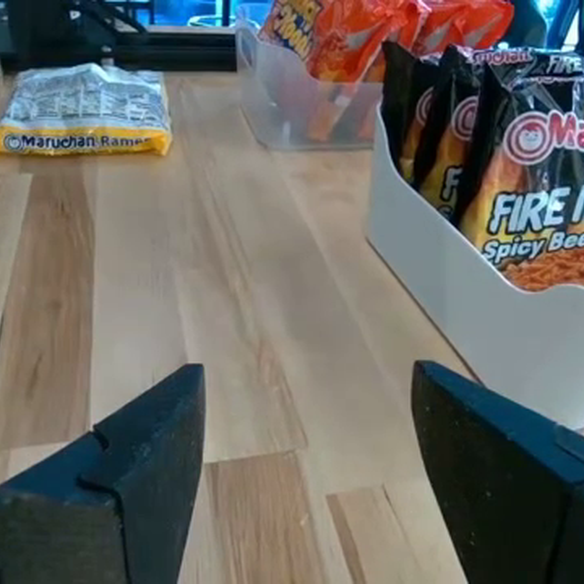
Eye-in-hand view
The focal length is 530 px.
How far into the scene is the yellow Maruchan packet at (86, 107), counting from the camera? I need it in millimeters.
Somewhere near 394 mm.
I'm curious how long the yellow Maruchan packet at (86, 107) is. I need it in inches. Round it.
About 5 in, I think.
